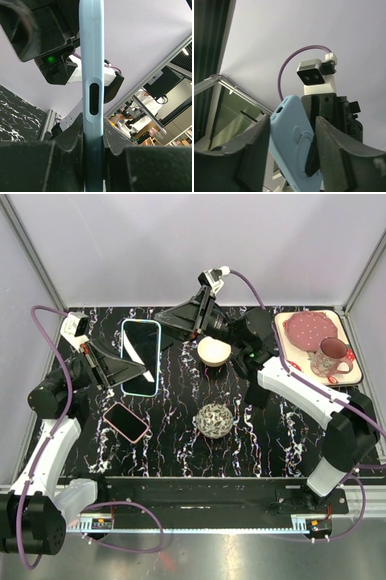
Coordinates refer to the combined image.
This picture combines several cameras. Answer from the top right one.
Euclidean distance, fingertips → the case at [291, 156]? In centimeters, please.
roughly 5.2 cm
